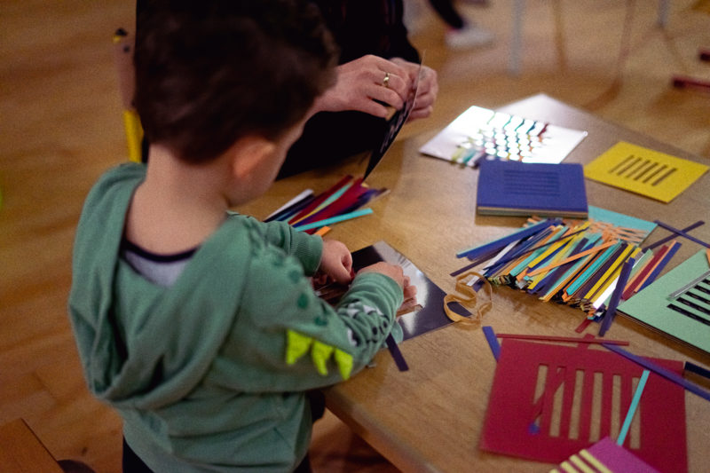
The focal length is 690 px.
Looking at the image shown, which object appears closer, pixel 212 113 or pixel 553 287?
pixel 212 113

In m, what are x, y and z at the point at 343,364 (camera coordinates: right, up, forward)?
(-0.01, -0.15, 0.81)

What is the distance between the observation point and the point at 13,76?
3.60 m

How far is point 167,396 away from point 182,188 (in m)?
0.24

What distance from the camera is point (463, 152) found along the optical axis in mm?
1405

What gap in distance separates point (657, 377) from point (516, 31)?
292 cm

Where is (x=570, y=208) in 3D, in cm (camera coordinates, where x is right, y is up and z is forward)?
(37, 5, 118)

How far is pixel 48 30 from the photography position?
4.14 meters

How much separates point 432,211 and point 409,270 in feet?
0.61

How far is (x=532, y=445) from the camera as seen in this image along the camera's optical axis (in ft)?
2.62

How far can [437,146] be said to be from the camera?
143 cm

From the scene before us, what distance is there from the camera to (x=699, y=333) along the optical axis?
3.08 feet

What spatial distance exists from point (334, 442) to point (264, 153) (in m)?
1.13

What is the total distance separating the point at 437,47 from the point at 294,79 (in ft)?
10.8

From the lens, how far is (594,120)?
1.50m

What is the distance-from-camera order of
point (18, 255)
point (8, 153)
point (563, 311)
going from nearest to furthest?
point (563, 311) → point (18, 255) → point (8, 153)

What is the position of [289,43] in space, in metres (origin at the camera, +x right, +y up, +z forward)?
(-0.07, 0.20, 0.71)

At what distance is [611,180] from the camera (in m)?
1.28

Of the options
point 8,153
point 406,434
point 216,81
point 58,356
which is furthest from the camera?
point 8,153

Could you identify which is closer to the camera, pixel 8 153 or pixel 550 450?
pixel 550 450

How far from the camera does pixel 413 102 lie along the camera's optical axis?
125cm

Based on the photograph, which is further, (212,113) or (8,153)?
(8,153)

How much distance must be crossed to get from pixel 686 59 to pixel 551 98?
242cm
